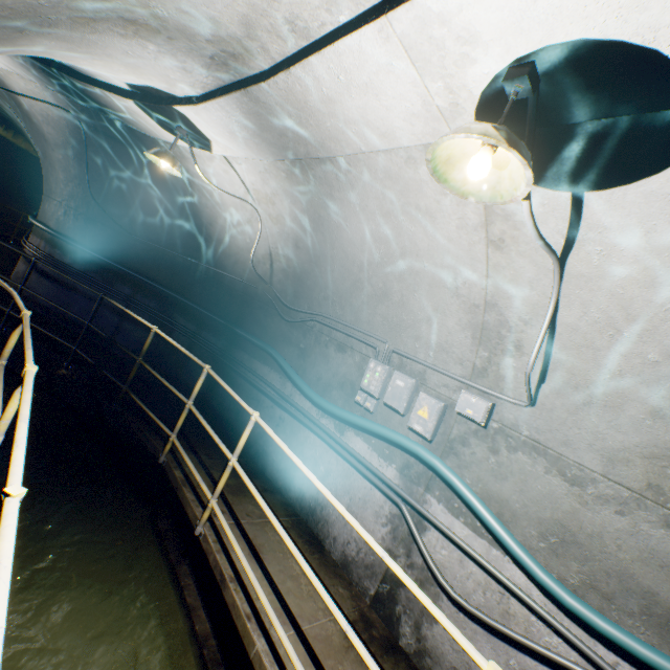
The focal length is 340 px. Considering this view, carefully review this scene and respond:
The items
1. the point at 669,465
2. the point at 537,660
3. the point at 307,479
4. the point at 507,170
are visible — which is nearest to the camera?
the point at 507,170

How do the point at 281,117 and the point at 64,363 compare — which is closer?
the point at 281,117

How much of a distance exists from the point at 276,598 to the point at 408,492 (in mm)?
1547

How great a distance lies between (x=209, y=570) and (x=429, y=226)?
388cm

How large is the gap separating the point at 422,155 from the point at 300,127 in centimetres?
107

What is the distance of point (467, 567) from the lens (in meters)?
2.94

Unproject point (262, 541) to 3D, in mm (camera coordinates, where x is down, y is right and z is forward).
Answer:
(2187, -769, 3543)

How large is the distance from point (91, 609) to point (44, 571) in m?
0.62

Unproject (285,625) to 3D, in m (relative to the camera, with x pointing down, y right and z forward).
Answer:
(2.36, -0.40, 2.73)

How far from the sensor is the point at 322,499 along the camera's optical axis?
4.20 metres

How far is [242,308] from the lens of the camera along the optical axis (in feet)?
19.8

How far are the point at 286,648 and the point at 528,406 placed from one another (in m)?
2.56

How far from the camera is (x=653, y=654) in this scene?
2.02 meters

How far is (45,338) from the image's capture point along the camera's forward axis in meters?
5.87

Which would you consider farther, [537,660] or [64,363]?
[64,363]

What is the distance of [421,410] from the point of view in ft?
11.4

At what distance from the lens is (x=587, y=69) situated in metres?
1.39

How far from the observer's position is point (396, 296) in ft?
12.6

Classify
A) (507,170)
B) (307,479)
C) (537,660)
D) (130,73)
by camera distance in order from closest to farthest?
1. (507,170)
2. (537,660)
3. (130,73)
4. (307,479)

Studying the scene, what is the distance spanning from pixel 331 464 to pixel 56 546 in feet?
9.97

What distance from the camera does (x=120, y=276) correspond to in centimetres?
687

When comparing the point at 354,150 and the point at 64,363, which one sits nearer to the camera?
the point at 354,150

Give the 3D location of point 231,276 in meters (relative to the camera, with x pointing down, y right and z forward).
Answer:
(-1.04, -1.85, 6.01)
